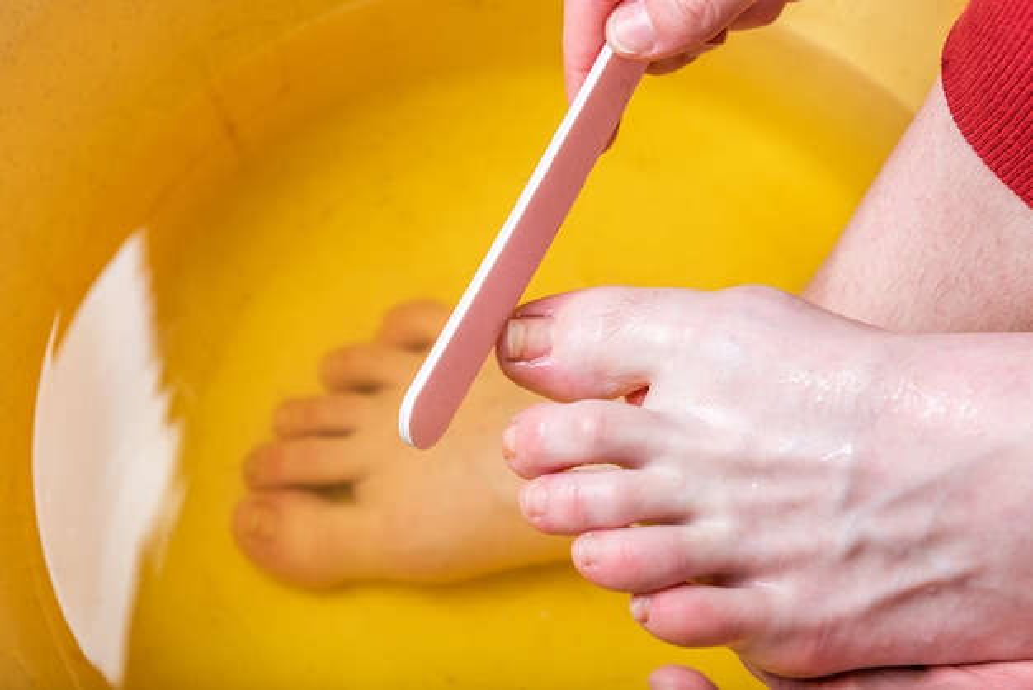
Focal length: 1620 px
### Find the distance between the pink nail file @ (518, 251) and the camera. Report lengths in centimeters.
51.6 cm

